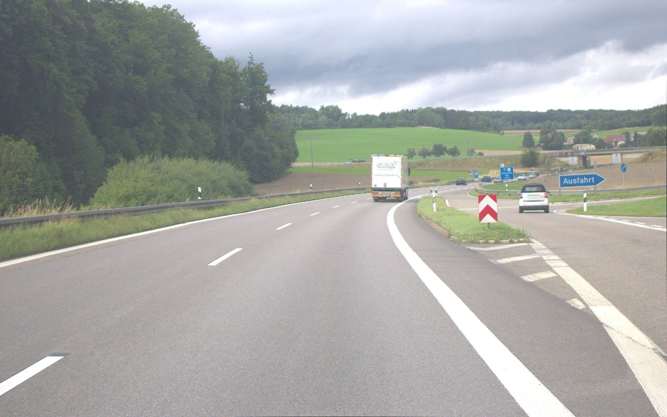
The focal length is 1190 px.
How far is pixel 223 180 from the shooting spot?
66.2 m

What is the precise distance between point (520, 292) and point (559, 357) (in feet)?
21.0

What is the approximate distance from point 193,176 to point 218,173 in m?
7.06

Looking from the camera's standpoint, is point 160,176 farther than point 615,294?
Yes

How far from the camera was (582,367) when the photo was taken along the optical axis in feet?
32.9

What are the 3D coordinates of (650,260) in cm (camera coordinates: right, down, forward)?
(613, 108, 2287)

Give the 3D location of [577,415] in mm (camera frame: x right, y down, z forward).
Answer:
(1650, 1409, 7988)

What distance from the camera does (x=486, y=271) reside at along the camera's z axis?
20929 mm

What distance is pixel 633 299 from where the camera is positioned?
51.9 ft

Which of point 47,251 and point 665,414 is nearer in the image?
point 665,414

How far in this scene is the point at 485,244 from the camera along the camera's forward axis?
98.9ft

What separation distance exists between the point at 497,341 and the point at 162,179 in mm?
46142

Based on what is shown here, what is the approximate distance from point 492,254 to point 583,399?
17.1 m

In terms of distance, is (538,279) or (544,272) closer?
(538,279)

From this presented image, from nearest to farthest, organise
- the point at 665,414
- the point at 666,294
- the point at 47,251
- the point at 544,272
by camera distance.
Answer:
the point at 665,414
the point at 666,294
the point at 544,272
the point at 47,251

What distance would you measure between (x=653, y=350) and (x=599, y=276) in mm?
8468

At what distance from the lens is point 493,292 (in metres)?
16.9

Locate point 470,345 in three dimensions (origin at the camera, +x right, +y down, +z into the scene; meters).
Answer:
(1.32, 1.33, 11.28)

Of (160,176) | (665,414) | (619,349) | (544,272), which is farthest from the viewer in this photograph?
(160,176)

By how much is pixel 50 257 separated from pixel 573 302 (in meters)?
12.4

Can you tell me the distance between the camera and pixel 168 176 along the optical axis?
57.3 meters

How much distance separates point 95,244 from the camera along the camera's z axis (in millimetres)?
29194

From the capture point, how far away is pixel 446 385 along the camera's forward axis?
9.20 meters
